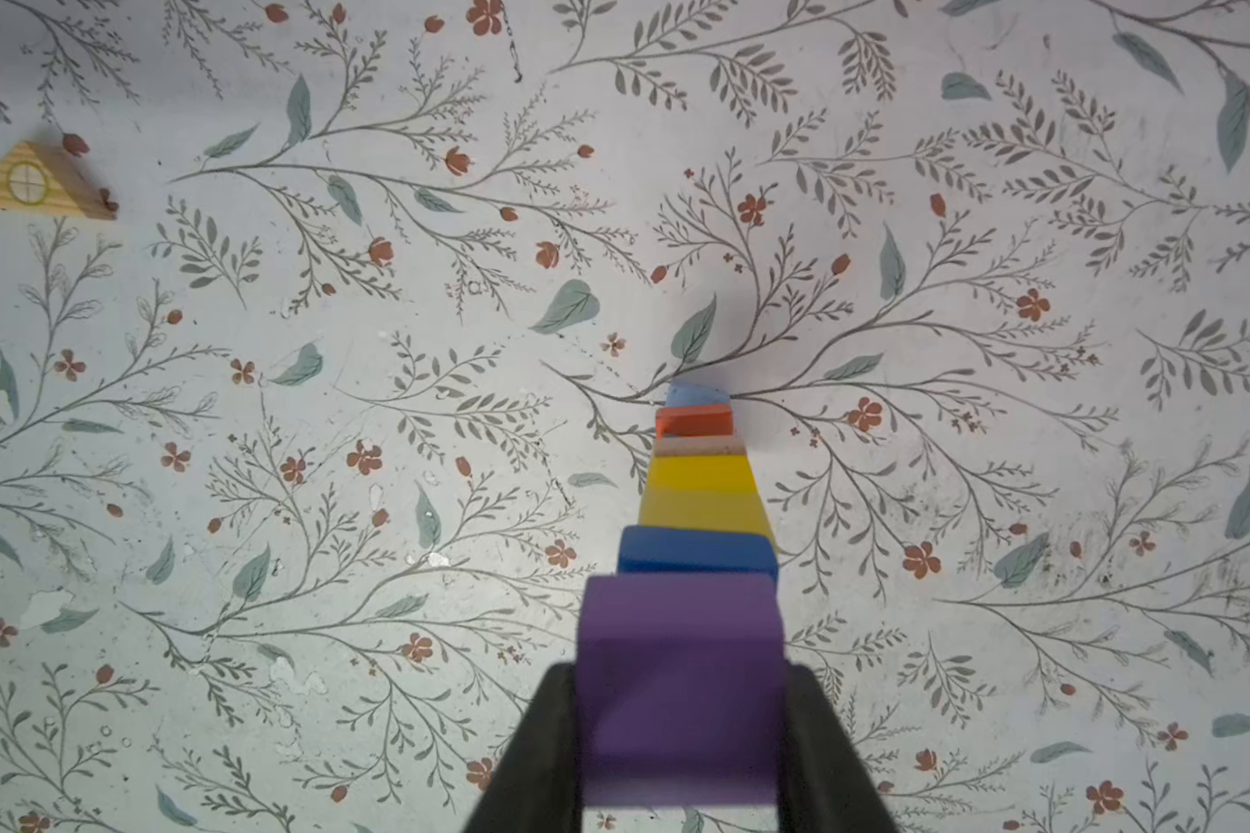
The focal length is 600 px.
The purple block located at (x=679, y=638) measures 3 centimeters across.
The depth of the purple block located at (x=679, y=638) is 9 centimeters.
